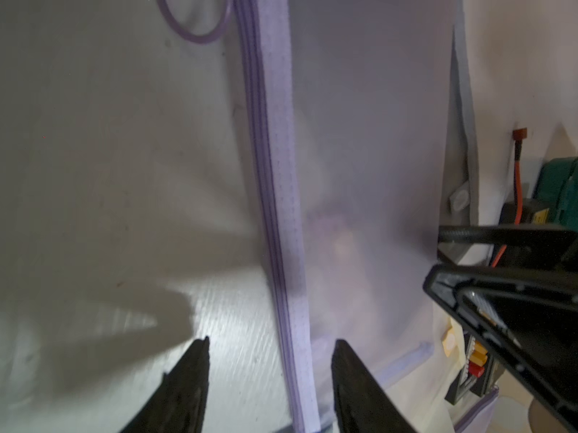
Question: Tell me the distance from the camera to the spot at 65,197. Use a full sentence.
Answer: In camera coordinates, the spot at 65,197 has a depth of 2.7 in.

Question: Say whether the spot at 82,211 is located less than 4 in from the camera that shot this. Write 1 for yes and 0 for no.
Answer: 1

Question: Could you estimate how far the spot at 64,53 is from the camera? Use a full sentence.
Answer: The range from the camera to the spot at 64,53 is 2.4 in.

Question: Depth comparison between the spot at 285,243 and the spot at 363,208: which is farther? Use a full sentence.
Answer: Checking the spot at 285,243 against the spot at 363,208, the farther from the camera turns out to be the spot at 363,208.

Question: Where along the depth axis is the spot at 1,53, counting from the camera? Use a full sentence.
Answer: The camera is separated from the spot at 1,53 by 2.2 in.

Question: Say the depth of the spot at 496,169. Use a full sentence.
Answer: The spot at 496,169 has a depth from the camera of 10.5 in.

